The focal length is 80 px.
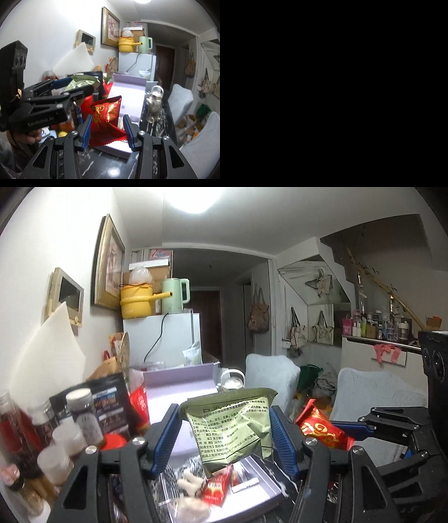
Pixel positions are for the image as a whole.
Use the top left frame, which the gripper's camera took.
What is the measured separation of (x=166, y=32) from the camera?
1.404m

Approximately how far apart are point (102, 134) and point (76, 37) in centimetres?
67.2

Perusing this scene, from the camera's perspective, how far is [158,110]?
431 millimetres

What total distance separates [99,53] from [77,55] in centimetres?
34.6

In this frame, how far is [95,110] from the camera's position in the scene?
0.108m

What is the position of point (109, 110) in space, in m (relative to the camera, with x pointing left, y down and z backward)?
(-0.001, 0.020, -0.102)

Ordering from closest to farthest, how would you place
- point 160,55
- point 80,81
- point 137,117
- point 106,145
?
1. point 80,81
2. point 106,145
3. point 137,117
4. point 160,55

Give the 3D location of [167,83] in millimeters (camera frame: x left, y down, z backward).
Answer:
(-2690, -469, -3147)

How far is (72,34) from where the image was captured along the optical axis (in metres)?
0.469

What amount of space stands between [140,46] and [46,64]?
3.517 ft

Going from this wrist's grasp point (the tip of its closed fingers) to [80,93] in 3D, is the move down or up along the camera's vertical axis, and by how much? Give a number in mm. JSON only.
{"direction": "up", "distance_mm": 37}

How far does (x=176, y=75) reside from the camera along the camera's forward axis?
8.541 feet

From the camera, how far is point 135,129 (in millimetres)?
85

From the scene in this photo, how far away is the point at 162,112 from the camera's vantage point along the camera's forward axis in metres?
0.574

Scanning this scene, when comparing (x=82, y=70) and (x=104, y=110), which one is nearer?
(x=104, y=110)

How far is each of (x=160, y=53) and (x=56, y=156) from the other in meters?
4.091

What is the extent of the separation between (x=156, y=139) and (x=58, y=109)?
103mm

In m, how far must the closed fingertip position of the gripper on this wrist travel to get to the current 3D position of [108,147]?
0.227

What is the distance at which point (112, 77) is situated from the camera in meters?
0.747

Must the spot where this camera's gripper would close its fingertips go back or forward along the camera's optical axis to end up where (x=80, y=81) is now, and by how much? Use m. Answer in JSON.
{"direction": "forward", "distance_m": 0.021}

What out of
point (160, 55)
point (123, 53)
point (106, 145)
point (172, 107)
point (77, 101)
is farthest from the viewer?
point (160, 55)

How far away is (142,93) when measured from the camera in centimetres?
49.3

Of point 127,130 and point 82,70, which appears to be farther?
point 82,70

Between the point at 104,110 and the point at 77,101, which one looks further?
the point at 77,101

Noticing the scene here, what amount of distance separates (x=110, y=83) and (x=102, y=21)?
28.73 inches

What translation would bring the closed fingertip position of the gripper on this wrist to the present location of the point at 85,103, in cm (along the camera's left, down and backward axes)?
(12.3, 1.3, -30.8)

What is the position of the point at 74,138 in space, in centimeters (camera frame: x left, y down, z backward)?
(3.2, 4.2, -6.9)
